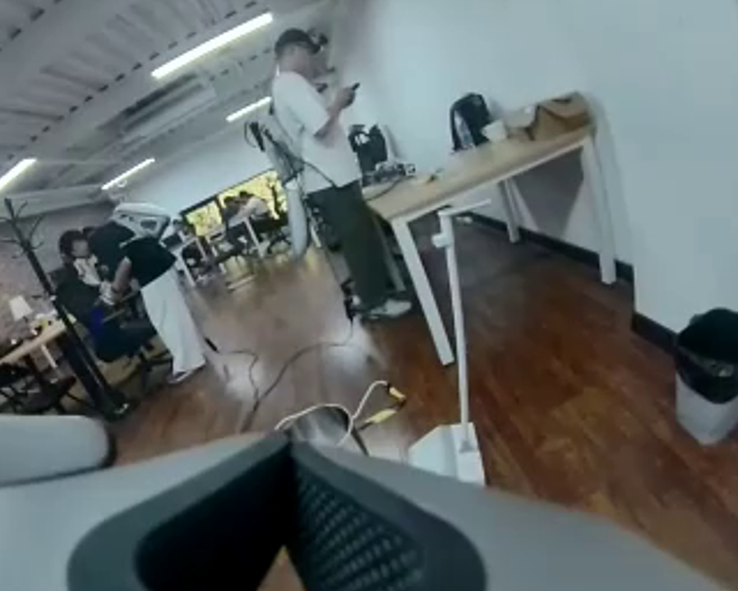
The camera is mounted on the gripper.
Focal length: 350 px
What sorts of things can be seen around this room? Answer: There are people, tables, chairs, a backpack, a coat stand, cables, a bin and ceiling lights.
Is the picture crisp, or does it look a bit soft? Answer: It looks a bit soft, with fine details blurred.
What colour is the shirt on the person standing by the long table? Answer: White
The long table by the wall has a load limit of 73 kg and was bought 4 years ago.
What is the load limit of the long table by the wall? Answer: 73 kg
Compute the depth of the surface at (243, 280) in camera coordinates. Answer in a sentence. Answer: It's roughly 4.36 m from the lens.
